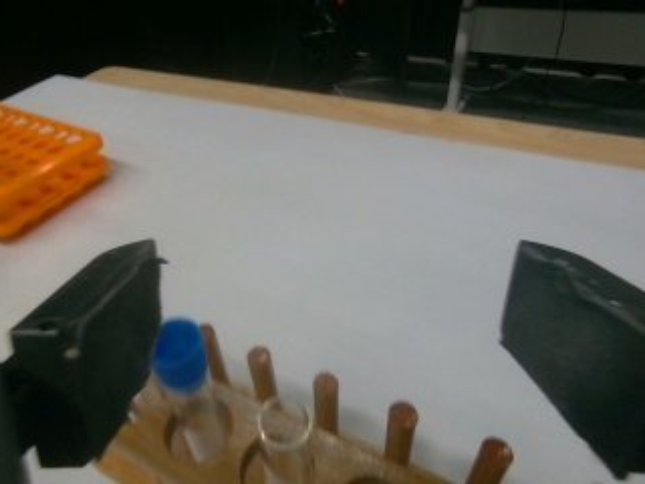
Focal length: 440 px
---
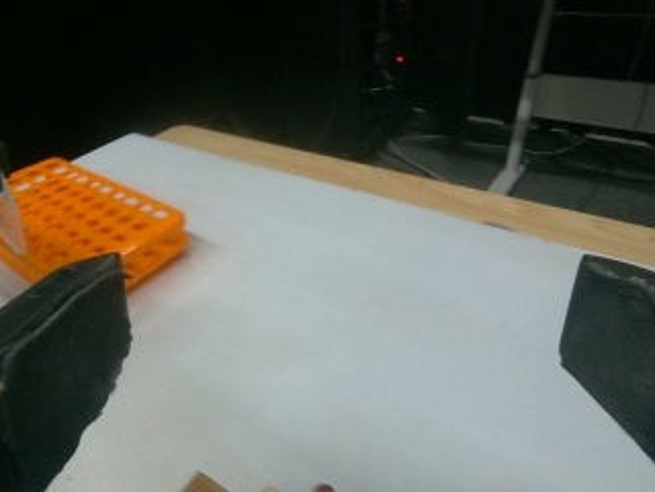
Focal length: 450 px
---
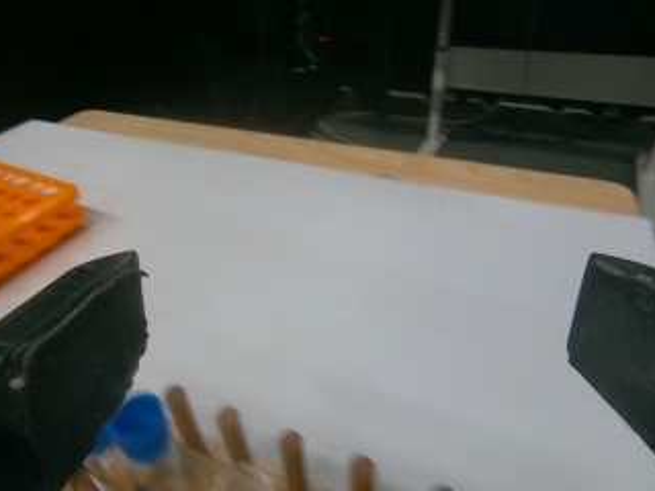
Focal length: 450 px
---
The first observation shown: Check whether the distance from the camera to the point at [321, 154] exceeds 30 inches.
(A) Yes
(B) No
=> B
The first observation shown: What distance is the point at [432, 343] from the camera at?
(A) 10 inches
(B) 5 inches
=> A
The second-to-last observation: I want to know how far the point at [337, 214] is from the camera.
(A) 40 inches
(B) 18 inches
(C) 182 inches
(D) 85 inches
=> B
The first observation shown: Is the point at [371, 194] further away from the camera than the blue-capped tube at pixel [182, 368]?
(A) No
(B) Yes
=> B
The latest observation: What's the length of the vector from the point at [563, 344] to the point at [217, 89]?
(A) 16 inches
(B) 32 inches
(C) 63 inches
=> C
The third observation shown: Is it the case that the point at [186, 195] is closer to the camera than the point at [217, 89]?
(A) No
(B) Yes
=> B
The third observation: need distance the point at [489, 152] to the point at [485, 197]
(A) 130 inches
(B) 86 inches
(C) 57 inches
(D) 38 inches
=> C
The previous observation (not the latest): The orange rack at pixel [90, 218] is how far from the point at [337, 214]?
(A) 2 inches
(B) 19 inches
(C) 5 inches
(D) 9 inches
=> D
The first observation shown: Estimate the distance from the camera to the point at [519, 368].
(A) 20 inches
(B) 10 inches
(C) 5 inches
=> B
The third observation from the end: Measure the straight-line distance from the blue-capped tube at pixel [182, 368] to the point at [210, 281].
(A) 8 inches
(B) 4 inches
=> A
